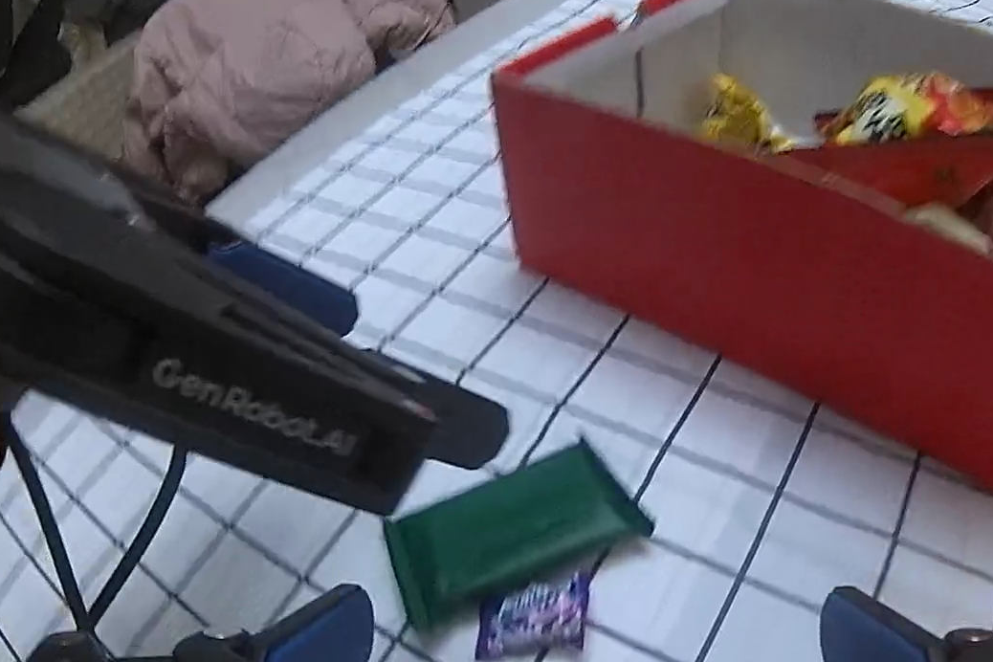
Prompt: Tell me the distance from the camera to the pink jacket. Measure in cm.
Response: I'd say 86 cm.

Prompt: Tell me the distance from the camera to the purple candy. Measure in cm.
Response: I'd say 23 cm.

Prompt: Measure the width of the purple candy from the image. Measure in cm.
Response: Just about 2 cm.

